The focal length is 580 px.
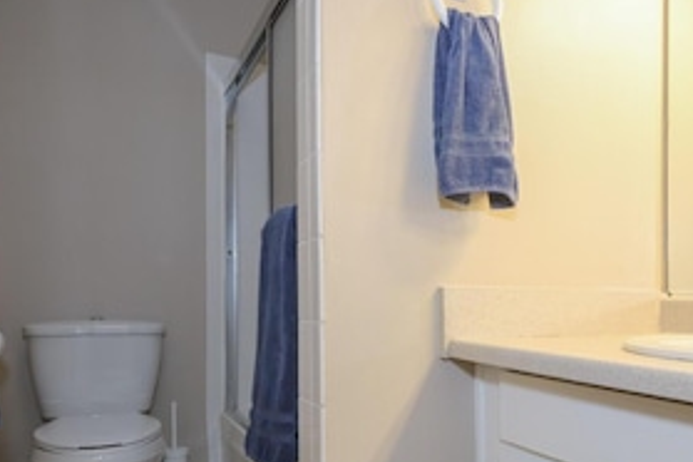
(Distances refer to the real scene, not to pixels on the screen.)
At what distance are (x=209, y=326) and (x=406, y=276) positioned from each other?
169 cm

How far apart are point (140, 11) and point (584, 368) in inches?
98.7

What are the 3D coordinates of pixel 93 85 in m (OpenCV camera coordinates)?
(-0.96, -0.54, 2.62)

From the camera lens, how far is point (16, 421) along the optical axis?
2.35 metres

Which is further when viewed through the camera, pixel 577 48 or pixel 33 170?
pixel 33 170

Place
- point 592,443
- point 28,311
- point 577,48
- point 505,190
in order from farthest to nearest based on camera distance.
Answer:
point 28,311 → point 577,48 → point 505,190 → point 592,443

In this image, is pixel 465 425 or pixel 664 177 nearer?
pixel 465 425

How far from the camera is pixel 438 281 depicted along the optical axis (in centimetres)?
110

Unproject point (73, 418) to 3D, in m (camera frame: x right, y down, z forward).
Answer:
(-0.90, 0.66, 2.07)

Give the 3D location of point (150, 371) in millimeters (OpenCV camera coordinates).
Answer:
(-713, 558, 2286)

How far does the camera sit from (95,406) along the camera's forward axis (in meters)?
2.21

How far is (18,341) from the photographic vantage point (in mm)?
2386

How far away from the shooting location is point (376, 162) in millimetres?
1098

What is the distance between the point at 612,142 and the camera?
4.23 ft

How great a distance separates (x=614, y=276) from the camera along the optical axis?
1.26 m

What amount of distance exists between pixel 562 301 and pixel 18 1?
239 centimetres

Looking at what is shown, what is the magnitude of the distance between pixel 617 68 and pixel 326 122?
72cm

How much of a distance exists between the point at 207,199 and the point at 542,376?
2013 mm

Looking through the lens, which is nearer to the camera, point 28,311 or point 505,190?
point 505,190

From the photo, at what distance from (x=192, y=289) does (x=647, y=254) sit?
1.90 meters

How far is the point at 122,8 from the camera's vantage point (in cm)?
270

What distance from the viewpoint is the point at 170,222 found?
263 cm

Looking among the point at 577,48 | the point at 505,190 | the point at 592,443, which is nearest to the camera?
the point at 592,443
